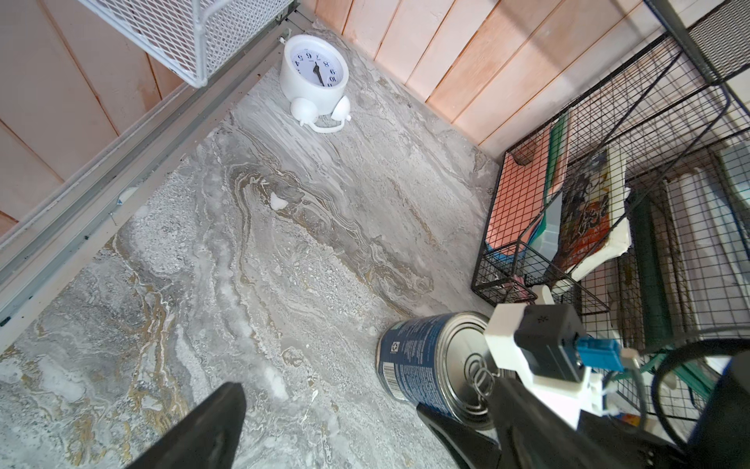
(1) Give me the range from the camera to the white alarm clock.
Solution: 355 millimeters.
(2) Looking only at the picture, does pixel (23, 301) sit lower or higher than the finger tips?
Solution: Higher.
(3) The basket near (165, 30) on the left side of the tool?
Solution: Yes.
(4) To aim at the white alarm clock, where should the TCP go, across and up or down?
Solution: Left: 73 millimeters and up: 124 millimeters.
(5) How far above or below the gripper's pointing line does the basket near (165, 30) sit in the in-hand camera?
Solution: Up: 126 millimeters.
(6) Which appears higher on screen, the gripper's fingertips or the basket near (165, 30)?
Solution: The basket near (165, 30).
